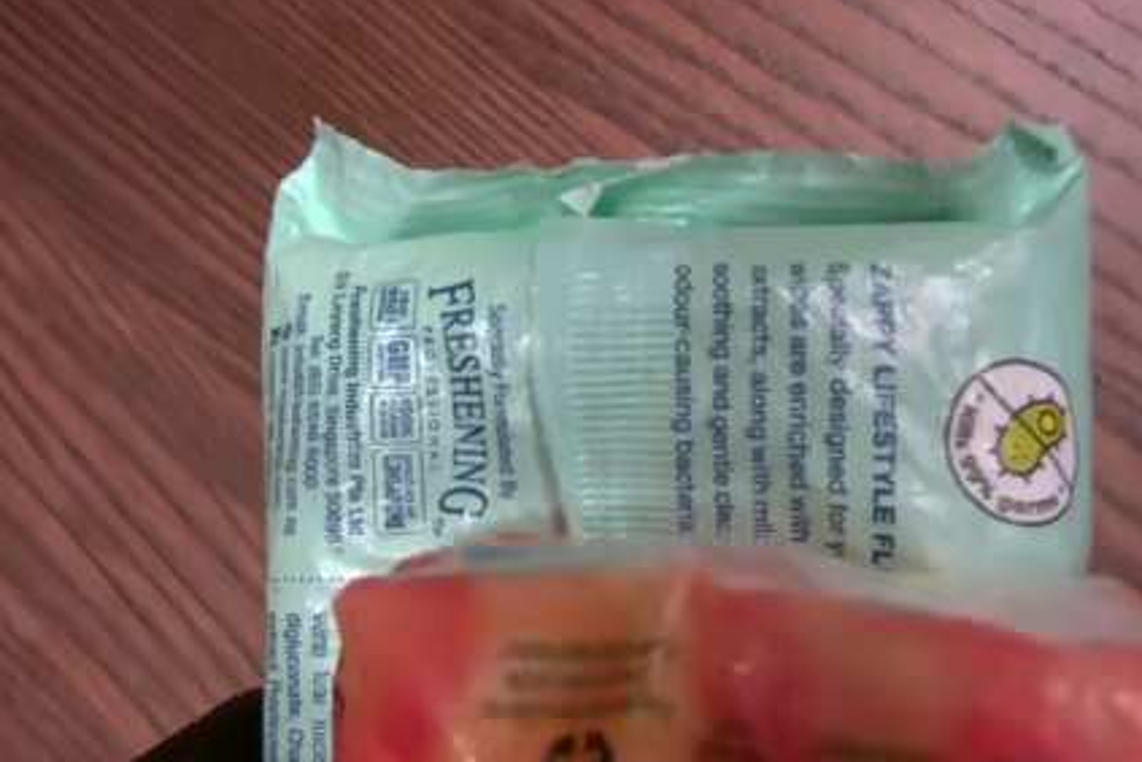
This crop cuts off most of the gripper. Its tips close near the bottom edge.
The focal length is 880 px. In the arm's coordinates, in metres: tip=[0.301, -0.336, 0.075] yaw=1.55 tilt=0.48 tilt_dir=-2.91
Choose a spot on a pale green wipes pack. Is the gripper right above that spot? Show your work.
Pale green wipes pack: pixel (708, 347)
Going straight down, the gripper lands at: (674, 602)
Error right in the image ≈ 0.010 m
Error up in the image ≈ 0.040 m
Image right, in the arm's axes = (cos(yaw), sin(yaw)) = (cos(1.55), sin(1.55)) = (0.021, 1.000)
Image up, in the arm's axes = (-sin(yaw), cos(yaw)) = (-1.000, 0.021)
Move = error right · image right + error up · image up = 0.010 · (0.021, 1.000) + 0.040 · (-1.000, 0.021) = (-0.040, 0.011) m
Goal = tip + move = (0.301, -0.336) + (-0.040, 0.011) = (0.261, -0.325) m
Length of the move = √((-0.040)² + 0.011²) = 0.041 m
Lined up (within 0.02 m)? 0.041 ≥ 0.02, so no
